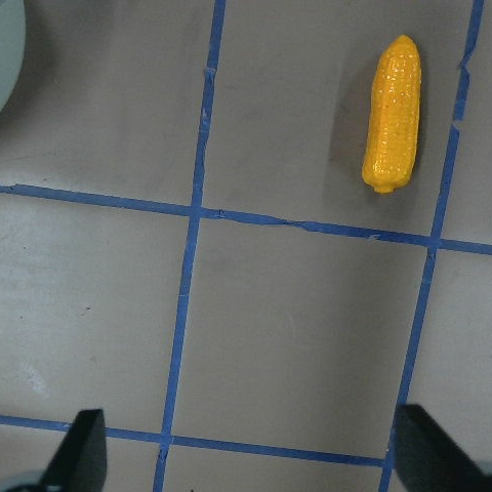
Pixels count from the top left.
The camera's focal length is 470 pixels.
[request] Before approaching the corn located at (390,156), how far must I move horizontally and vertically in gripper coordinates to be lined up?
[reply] Move the gripper 14.4 centimetres right and 11.3 centimetres up.
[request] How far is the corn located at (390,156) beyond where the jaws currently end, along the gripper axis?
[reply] Estimated 26.8 centimetres.
